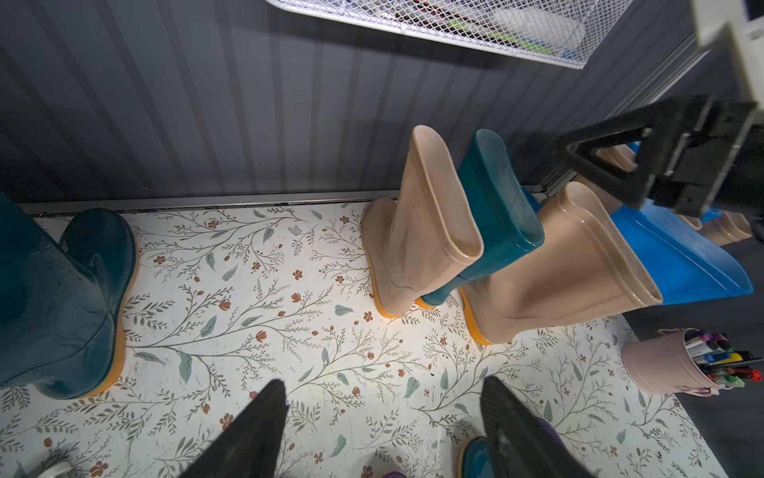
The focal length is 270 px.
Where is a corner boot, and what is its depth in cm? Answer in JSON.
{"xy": [65, 302], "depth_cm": 25.7}
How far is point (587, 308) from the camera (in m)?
0.328
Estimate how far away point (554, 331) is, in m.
0.553
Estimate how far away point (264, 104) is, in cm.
40.9
